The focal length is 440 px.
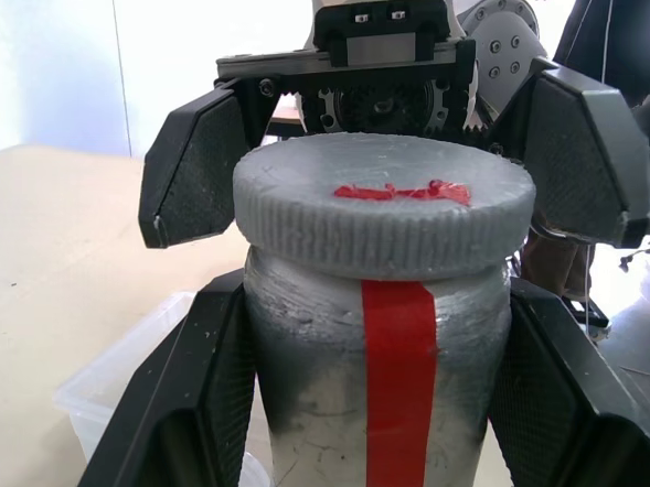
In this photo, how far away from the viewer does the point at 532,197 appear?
0.216 ft

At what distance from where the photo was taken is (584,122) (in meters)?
0.074

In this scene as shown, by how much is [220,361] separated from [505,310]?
4.6cm

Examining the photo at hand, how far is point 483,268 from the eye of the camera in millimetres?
62

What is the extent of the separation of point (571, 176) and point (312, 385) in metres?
0.059

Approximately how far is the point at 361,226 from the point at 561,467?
45mm

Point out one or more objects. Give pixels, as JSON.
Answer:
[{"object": "box", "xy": [125, 376]}]

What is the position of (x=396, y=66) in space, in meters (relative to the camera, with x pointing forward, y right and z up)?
(0.121, 0.020, 0.049)

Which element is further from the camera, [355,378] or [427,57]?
[427,57]

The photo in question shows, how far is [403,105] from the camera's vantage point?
13.0 centimetres

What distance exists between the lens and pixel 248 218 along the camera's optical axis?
2.67 inches

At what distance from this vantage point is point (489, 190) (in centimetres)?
6.4

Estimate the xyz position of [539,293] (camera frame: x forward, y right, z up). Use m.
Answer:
(0.076, 0.038, -0.009)

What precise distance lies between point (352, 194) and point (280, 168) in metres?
0.016

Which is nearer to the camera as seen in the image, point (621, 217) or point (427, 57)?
point (621, 217)

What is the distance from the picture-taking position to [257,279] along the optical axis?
0.072m

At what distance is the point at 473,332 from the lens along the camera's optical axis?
6.5 cm
